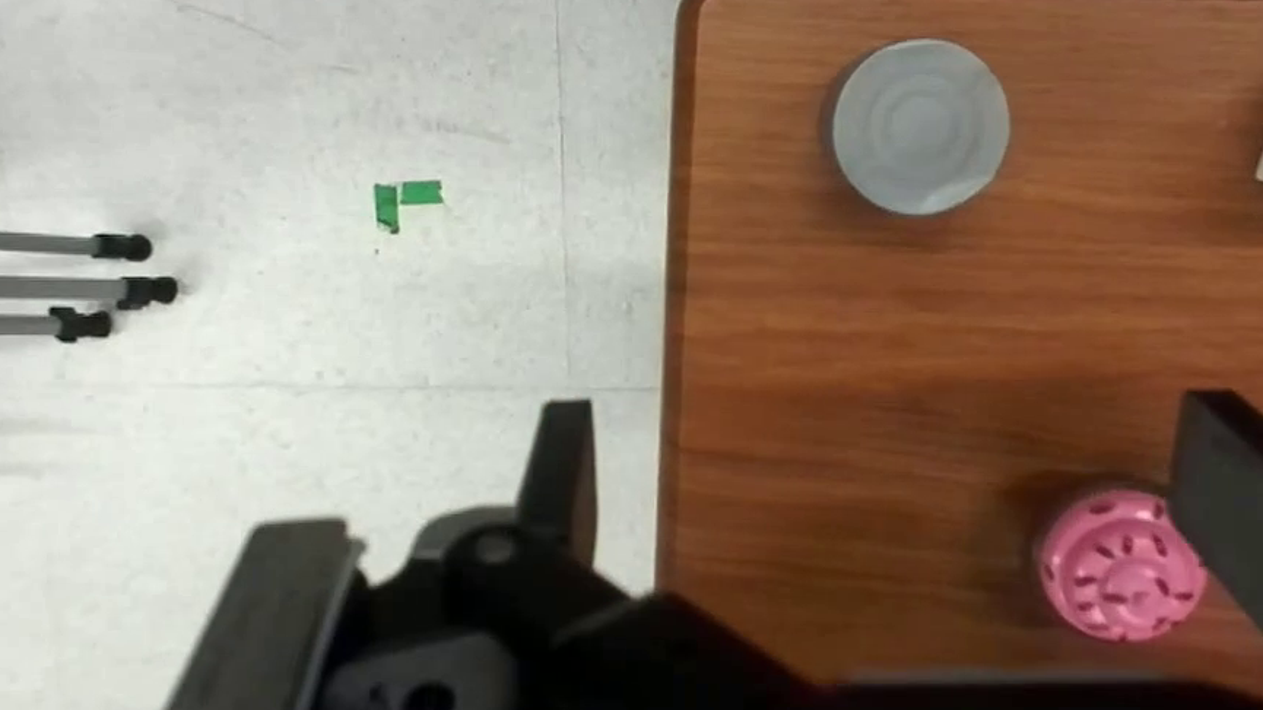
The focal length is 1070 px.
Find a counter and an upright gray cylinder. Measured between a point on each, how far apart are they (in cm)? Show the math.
Counter: pixel (843, 365), depth ≈ 34.1 cm
Upright gray cylinder: pixel (920, 130), depth ≈ 26.8 cm
Difference in the image plane ≈ 6.2 cm
Depth difference = 34.1 - 26.8 = 7.3 cm
Straight-line distance = √(difference in the image plane² + depth difference²) = √(6.2² + 7.3²) = 9.6 cm
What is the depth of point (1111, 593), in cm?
30.0
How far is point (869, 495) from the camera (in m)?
0.348
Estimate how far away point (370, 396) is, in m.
1.136
